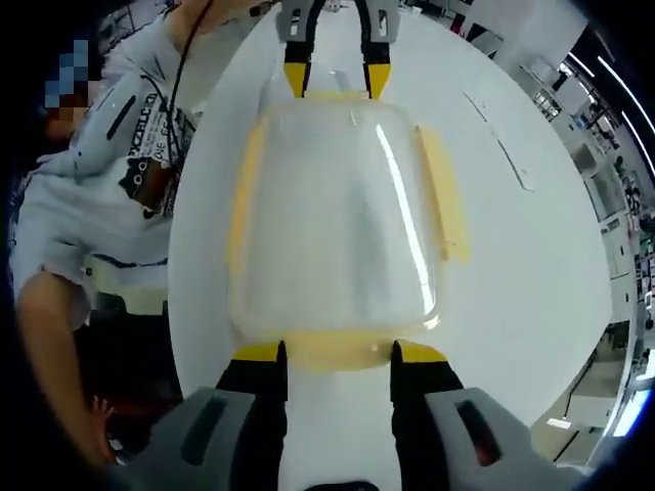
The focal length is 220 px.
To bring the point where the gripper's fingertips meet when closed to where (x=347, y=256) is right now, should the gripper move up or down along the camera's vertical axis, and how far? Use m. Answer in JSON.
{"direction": "up", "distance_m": 0.049}

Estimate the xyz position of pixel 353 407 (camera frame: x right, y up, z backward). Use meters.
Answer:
(0.014, -0.157, -0.173)

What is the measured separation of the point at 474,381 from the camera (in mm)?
187

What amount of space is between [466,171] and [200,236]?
0.367m

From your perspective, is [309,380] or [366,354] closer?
[366,354]

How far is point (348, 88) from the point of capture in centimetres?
30.0

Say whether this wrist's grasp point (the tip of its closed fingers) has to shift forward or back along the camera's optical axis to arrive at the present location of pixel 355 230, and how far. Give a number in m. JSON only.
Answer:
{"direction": "forward", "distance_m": 0.070}

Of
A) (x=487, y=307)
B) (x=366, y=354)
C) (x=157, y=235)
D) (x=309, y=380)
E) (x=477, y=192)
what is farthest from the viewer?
(x=157, y=235)

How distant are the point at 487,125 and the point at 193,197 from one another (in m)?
0.548

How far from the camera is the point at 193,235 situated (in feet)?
0.675

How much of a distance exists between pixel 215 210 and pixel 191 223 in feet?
0.113

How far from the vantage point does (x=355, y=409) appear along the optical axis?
0.172 m

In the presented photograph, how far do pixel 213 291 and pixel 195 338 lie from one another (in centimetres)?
5.7

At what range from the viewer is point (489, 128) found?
0.322 m

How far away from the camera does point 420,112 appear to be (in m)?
0.300

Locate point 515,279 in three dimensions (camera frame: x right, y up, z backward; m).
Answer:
(0.248, -0.043, -0.229)

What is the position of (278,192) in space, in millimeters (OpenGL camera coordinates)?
(-58, 55, -198)

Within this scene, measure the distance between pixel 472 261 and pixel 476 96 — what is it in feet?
1.539

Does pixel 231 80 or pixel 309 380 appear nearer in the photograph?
pixel 309 380

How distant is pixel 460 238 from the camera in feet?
0.772

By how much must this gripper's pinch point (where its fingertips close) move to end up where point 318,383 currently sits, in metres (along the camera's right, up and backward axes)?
(-0.031, -0.073, -0.051)

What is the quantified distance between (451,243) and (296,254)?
0.177m

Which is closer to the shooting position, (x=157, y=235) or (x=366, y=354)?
(x=366, y=354)

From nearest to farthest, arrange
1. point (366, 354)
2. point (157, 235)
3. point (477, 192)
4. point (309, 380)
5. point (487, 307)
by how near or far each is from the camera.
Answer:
point (366, 354), point (309, 380), point (487, 307), point (477, 192), point (157, 235)

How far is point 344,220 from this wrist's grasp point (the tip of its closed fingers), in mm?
109

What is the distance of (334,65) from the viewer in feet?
1.070

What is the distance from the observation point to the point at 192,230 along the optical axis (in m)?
0.207
